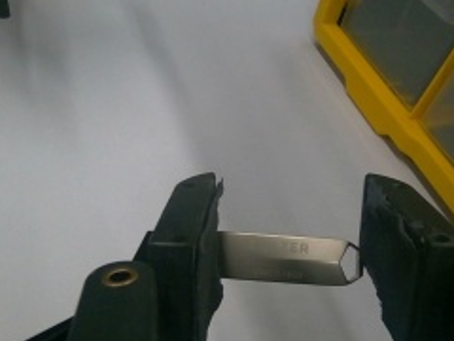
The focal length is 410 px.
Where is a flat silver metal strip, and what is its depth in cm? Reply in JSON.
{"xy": [280, 258], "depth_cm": 9.7}
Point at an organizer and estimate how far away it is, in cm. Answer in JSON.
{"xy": [383, 95], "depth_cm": 30.0}
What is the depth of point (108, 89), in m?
0.28
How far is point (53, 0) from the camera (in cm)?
32.4
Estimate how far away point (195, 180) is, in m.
0.10
